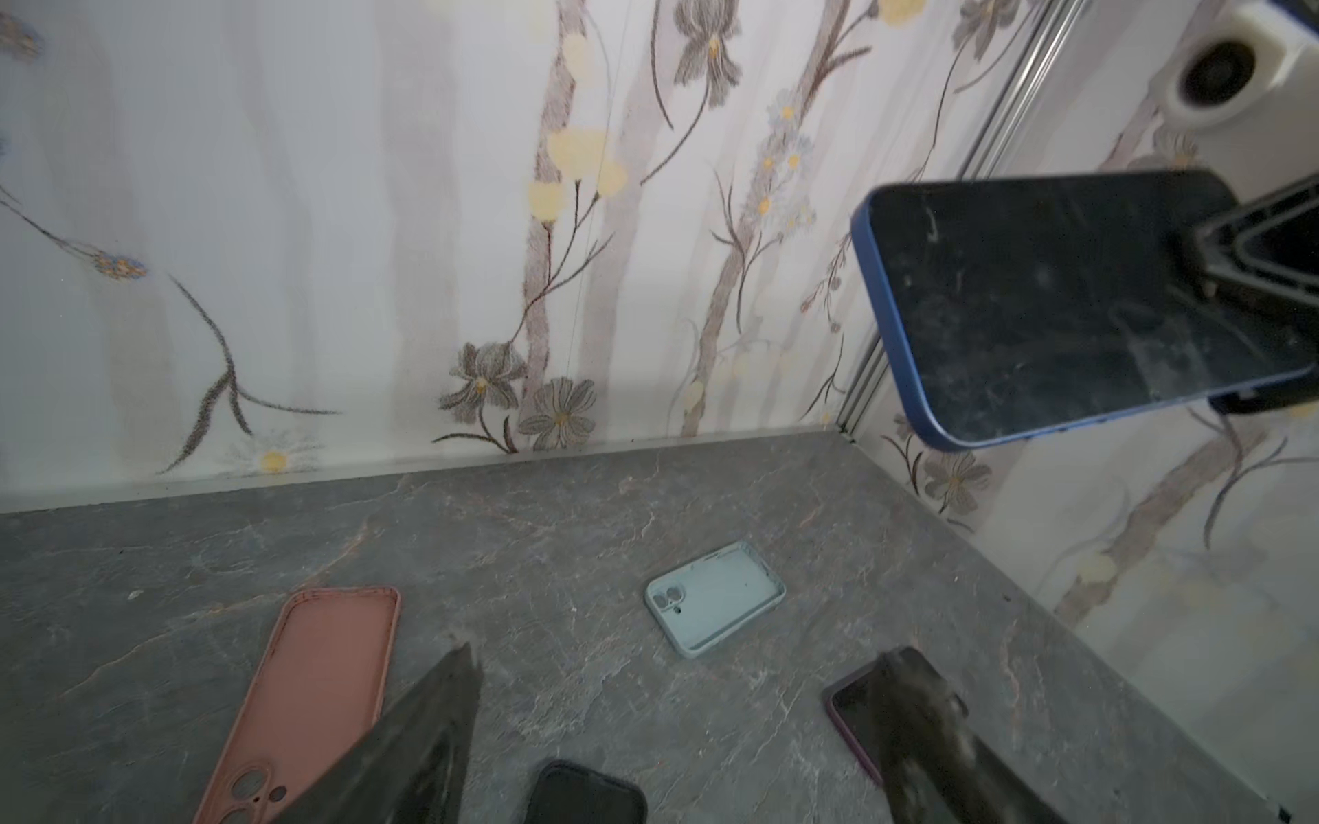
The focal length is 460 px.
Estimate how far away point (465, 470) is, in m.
0.505
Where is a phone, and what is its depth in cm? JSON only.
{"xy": [574, 796], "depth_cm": 29.9}
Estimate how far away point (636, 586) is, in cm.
44.9
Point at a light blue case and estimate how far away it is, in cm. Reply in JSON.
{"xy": [703, 599], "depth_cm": 45.6}
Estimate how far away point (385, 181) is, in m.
0.390
